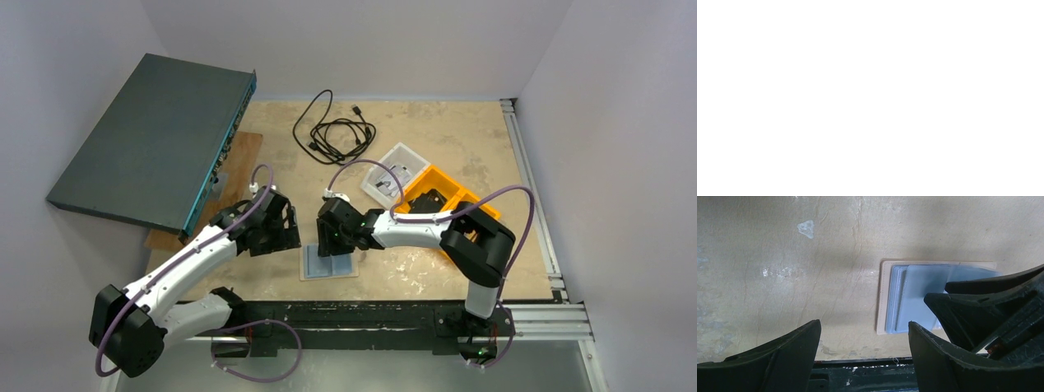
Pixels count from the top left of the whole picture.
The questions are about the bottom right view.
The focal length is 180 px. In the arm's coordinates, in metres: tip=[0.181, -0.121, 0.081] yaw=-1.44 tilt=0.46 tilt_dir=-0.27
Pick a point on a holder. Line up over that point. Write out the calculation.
Holder: at (883, 298)
Where the gripper would land: (854, 290)
Offset right in the image ≈ 0.036 m
Offset up in the image ≈ -0.012 m
Image right, in the arm's axes = (cos(yaw), sin(yaw)) = (cos(-1.44), sin(-1.44)) = (0.130, -0.991)
Image up, in the arm's axes = (-sin(yaw), cos(yaw)) = (0.991, 0.130)
Move = offset right × image right + offset up × image up = 0.036 × (0.130, -0.991) + (-0.012) × (0.991, 0.130) = (-0.007, -0.037) m
Target = tip + move = (0.181, -0.121) + (-0.007, -0.037) = (0.174, -0.158) m
Distance to move = √((-0.007)² + (-0.037)²) = 0.038 m
Lined up before the move (within 0.02 m)? 0.038 ≥ 0.02, so no
